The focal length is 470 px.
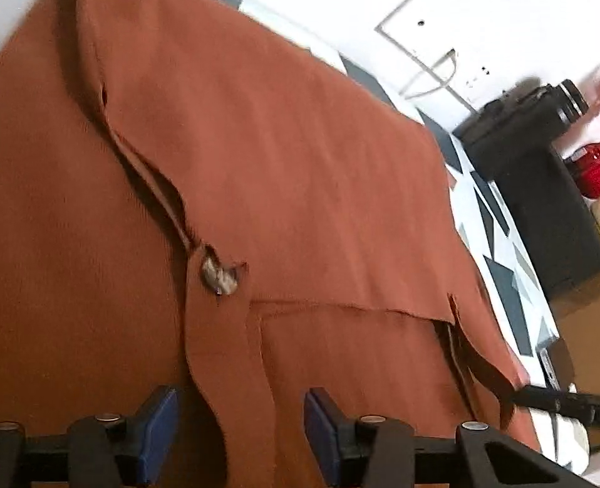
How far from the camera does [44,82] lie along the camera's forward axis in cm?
19.8

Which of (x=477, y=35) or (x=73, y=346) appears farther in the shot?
(x=477, y=35)

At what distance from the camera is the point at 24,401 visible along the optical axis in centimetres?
13.1

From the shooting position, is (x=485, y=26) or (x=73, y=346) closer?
(x=73, y=346)

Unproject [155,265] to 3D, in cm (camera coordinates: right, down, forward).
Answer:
(-6.3, 0.9, 19.6)

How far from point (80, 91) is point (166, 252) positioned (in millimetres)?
98

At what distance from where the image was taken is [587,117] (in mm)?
805

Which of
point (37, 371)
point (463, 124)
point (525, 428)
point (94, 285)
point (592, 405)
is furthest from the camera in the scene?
point (463, 124)

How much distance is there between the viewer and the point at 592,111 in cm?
79.3

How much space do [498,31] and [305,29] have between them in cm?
29.6

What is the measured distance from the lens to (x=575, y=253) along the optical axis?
2.304 feet

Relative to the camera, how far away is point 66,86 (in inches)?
8.12

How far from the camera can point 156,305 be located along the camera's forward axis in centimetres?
18.7

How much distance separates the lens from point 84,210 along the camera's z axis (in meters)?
0.183

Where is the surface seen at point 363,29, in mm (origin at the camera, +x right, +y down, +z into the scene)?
(87, -275, 551)

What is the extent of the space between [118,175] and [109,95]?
1.90 inches

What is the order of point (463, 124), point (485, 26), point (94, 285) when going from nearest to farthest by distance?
point (94, 285), point (485, 26), point (463, 124)

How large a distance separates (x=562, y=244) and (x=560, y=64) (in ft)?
1.012

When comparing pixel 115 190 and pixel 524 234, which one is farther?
pixel 524 234

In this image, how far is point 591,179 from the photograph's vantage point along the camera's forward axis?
0.759 meters

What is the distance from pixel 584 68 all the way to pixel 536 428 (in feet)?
2.044

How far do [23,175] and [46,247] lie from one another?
0.035 m

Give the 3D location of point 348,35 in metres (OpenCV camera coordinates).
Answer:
(0.068, -0.266, 0.553)
